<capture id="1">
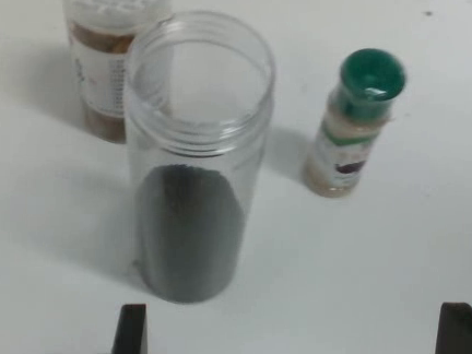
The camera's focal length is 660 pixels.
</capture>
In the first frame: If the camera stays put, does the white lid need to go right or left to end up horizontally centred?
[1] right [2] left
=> 1
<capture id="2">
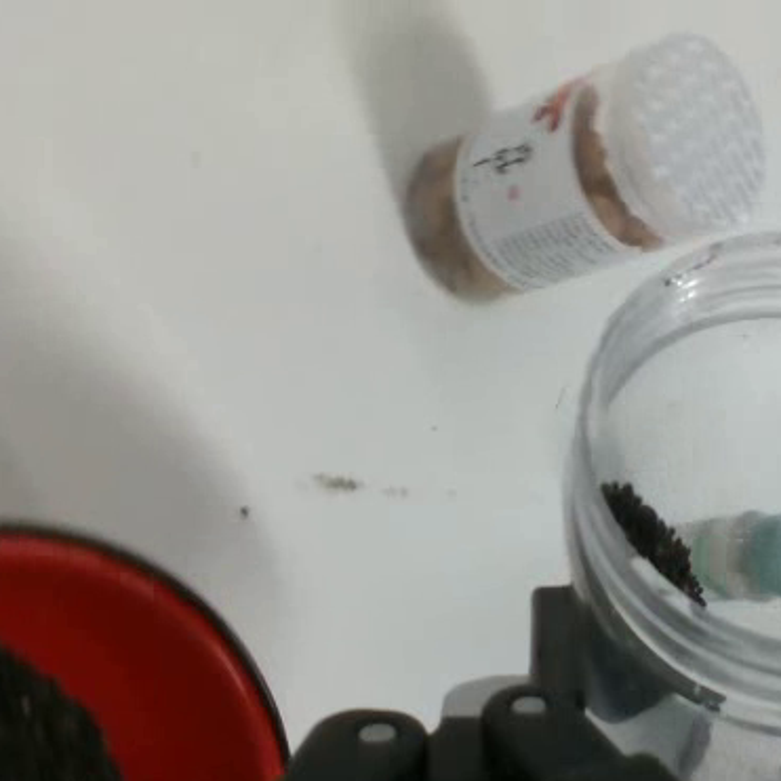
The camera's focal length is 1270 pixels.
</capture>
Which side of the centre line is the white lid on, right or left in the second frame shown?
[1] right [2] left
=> 1
